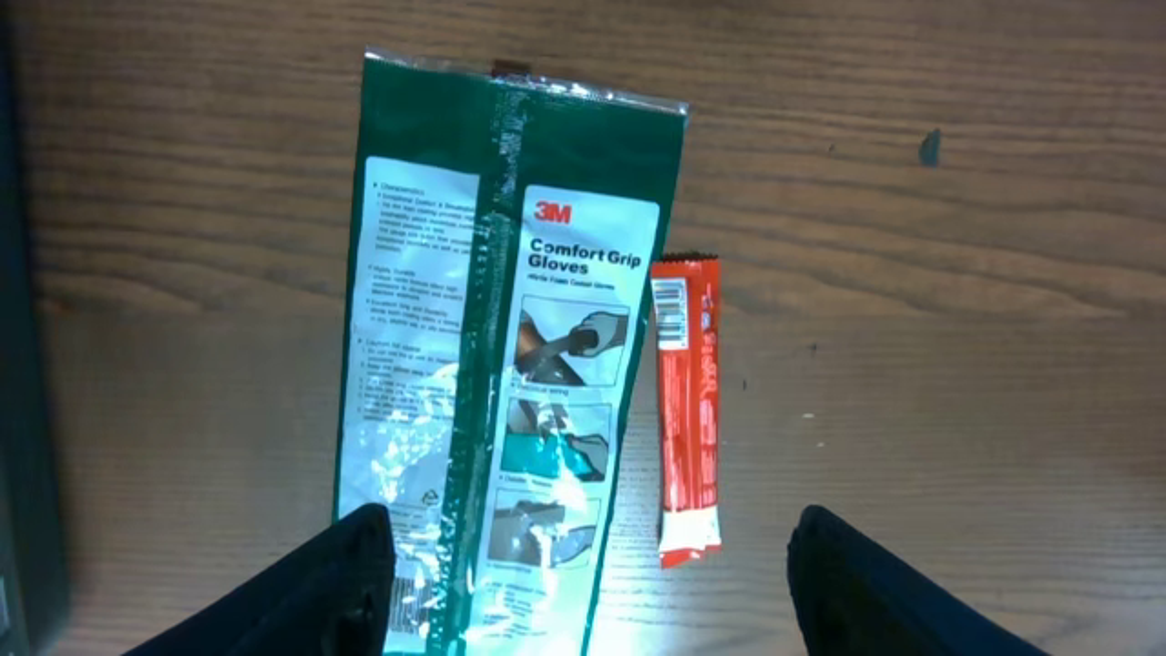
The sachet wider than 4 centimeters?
nope
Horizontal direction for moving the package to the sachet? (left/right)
right
